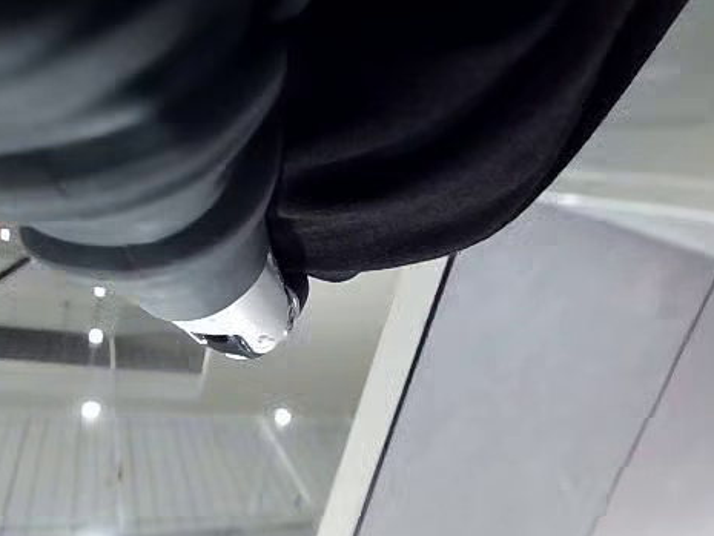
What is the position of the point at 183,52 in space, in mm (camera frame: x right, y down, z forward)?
(-17, -21, 46)

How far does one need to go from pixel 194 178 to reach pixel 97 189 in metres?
0.011

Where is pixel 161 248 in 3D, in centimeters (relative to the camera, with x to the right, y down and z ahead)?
(-2.8, -0.3, 6.5)

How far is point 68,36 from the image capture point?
0.038m

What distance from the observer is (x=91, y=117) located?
0.044m

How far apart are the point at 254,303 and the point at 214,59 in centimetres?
5.3

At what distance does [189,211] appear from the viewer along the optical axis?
60 millimetres

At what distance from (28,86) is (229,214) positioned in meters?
0.031

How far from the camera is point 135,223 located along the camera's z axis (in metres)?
0.056

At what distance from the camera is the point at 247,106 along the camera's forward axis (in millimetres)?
55

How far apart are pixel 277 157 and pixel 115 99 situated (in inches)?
1.26

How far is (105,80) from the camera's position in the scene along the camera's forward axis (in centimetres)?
4.2

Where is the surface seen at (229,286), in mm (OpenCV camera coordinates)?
(-24, 3, 84)

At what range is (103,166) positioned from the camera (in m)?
0.048

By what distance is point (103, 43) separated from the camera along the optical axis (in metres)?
0.040

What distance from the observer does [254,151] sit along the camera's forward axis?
0.068 metres
